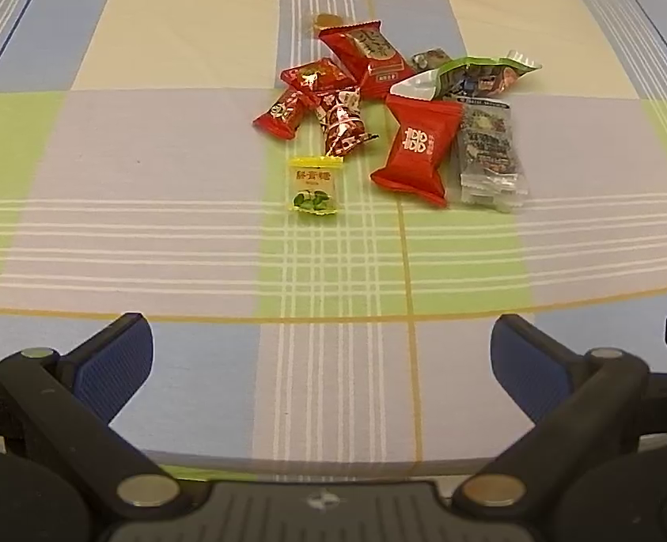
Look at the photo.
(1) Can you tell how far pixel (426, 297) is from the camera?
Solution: 317 millimetres.
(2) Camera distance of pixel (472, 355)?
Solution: 301 millimetres.
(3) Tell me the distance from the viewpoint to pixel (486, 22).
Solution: 457 millimetres.
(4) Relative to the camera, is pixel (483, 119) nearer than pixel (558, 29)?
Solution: Yep.
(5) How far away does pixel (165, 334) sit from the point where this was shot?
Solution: 292 millimetres.
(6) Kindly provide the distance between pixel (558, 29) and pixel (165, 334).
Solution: 411 millimetres.
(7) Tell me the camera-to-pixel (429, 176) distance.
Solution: 340 millimetres.
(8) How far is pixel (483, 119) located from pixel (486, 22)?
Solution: 151 millimetres.
